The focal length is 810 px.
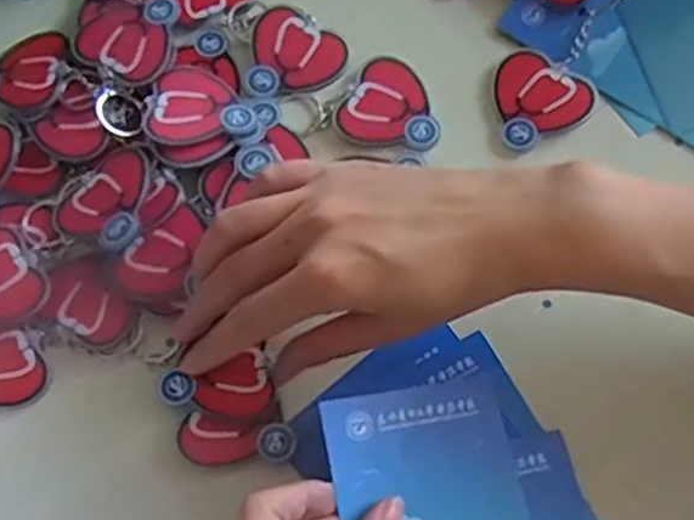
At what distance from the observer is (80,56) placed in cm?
42.0

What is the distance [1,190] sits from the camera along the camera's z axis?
400mm

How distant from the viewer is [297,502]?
0.982ft

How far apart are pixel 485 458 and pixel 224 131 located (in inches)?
7.80

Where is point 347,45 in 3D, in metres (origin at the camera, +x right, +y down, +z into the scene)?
(0.000, -0.113, 0.432)

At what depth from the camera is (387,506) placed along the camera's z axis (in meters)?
0.32

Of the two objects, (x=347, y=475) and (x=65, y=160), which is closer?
(x=347, y=475)

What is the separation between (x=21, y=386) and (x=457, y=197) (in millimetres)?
213

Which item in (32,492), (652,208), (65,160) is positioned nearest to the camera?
(652,208)

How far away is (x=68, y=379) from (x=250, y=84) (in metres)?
0.17

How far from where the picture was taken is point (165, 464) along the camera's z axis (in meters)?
0.36

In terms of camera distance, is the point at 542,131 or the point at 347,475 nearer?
the point at 347,475

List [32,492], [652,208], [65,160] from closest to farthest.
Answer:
[652,208] < [32,492] < [65,160]

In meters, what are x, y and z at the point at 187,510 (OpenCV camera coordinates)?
(-0.071, 0.111, 0.354)

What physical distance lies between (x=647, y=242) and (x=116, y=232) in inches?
8.87

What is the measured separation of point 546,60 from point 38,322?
0.28 m

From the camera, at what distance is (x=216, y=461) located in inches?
13.85

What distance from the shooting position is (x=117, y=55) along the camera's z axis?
1.364ft

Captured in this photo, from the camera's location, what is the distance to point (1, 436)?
0.36 m

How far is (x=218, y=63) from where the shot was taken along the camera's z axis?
1.399ft

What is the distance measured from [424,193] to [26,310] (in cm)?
19.4

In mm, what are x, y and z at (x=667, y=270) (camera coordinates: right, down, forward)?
(119, 4, 301)
